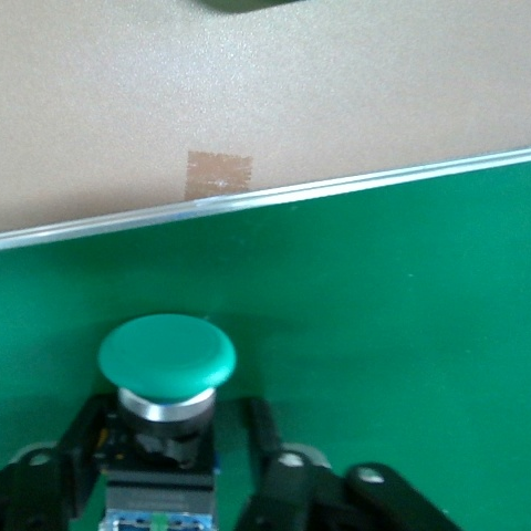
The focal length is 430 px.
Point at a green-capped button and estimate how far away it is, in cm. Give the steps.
Pixel: (166, 356)
Edges: (99, 358), (235, 358)
Apparent size = 235 - 99 = 136 px
Actual size ≈ 3.9 cm
Depth = focal length · actual size / apparent size = 430 · 3.9 / 136 = 12.3 cm
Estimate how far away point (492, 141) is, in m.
0.196
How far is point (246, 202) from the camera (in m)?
0.129
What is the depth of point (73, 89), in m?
0.184
